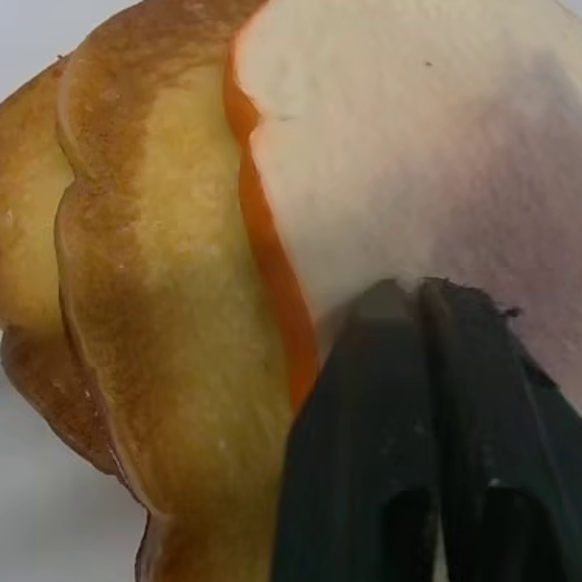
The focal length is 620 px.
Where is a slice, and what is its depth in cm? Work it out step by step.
Position in the image: (169, 316)
Edges: (61, 290), (263, 294)
Apparent size = √((263 - 61)² + (294 - 290)²) = 202 px
Actual size ≈ 3.2 cm
Distance = focal length × actual size / apparent size = 620 × 3.2 / 202 = 9.8 cm
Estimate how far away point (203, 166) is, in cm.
10.2
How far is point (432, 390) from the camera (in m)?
0.08
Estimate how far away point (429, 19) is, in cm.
11.6
